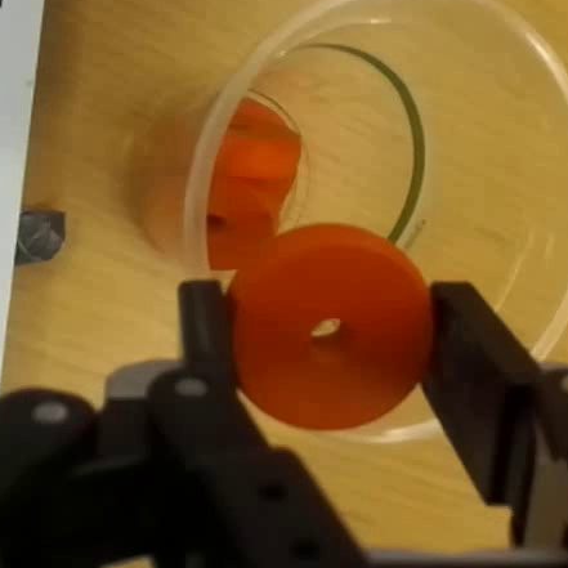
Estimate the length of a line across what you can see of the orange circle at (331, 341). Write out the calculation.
Physical size ≈ 3.5 cm
Edge pixels: (331, 224), (331, 430)
Size in pixels = 430 − 224 = 206 px
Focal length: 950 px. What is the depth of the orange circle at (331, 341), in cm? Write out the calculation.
Depth = focal length × physical size ÷ size in pixels = 950 × 3.5 ÷ 206 = 16.1 cm
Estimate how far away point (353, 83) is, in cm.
29.7
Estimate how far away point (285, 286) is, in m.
0.155
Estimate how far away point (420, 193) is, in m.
0.306
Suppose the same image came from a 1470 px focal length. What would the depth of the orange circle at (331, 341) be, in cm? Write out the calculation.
Depth = focal length × physical size ÷ size in pixels = 1470 × 3.5 ÷ 206 = 25.0 cm
